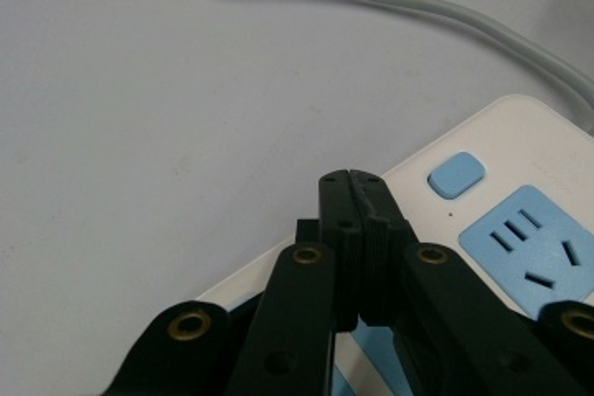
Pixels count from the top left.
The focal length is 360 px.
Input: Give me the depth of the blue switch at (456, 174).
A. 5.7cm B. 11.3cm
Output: B
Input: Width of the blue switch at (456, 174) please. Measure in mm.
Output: 11mm
